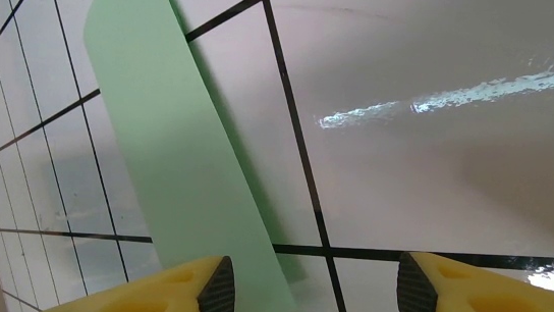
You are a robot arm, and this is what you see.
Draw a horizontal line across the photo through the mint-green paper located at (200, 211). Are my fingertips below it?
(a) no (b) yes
(b)
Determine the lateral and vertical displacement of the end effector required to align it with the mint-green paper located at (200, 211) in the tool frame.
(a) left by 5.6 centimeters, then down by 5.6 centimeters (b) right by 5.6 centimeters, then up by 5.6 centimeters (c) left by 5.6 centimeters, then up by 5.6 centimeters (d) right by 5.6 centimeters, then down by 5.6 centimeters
(a)
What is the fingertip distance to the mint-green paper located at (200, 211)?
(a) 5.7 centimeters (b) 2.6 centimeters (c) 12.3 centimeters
(c)
